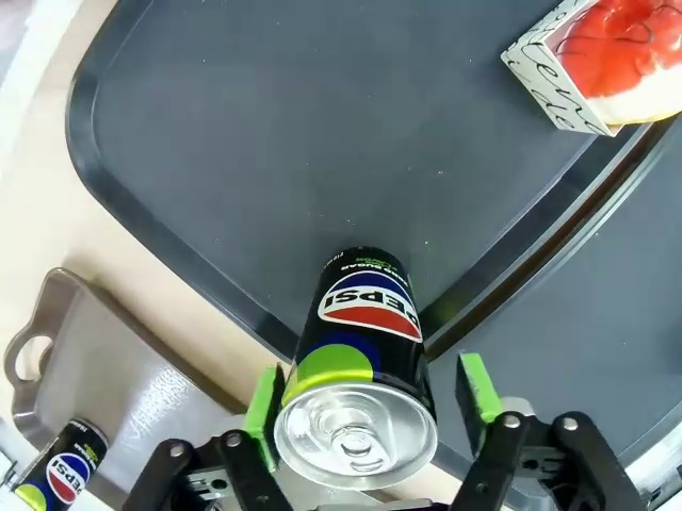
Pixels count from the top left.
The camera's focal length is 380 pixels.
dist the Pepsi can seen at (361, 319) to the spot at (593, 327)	19.0 cm
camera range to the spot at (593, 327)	22.4 cm
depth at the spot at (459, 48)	16.3 cm
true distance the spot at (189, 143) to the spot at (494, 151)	16.2 cm
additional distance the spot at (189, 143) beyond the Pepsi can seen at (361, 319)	6.2 cm
